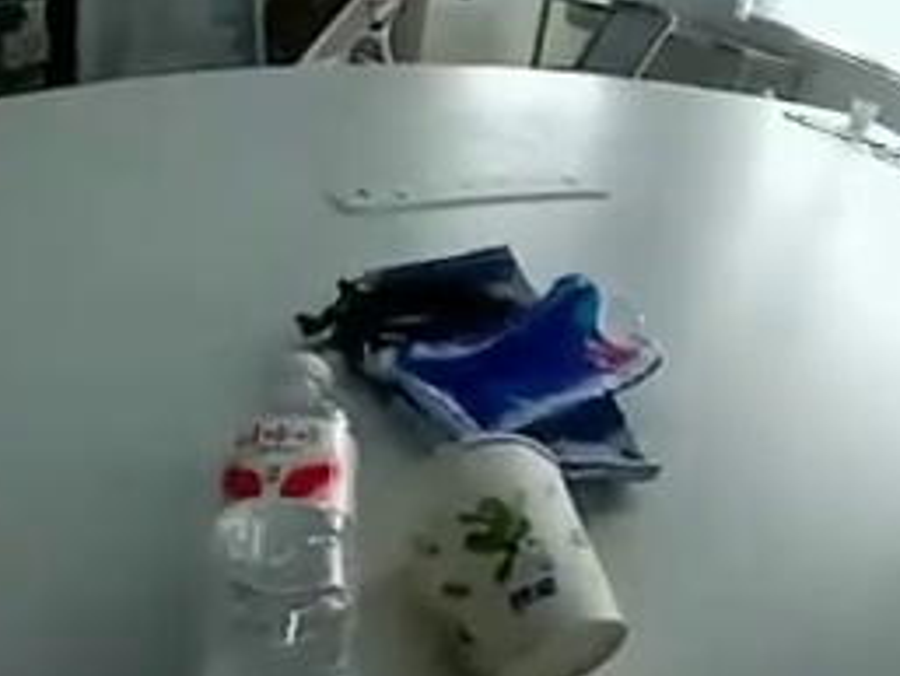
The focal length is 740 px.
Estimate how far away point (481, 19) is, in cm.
333.8
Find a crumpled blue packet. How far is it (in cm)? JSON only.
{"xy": [530, 359], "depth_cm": 38.6}
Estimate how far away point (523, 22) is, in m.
3.491
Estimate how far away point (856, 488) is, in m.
0.398
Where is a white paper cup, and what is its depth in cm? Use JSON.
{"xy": [516, 569], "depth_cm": 24.0}
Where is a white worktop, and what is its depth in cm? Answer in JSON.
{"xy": [758, 653], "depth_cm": 29.3}
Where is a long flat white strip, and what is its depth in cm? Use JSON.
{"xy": [464, 194], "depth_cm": 64.9}
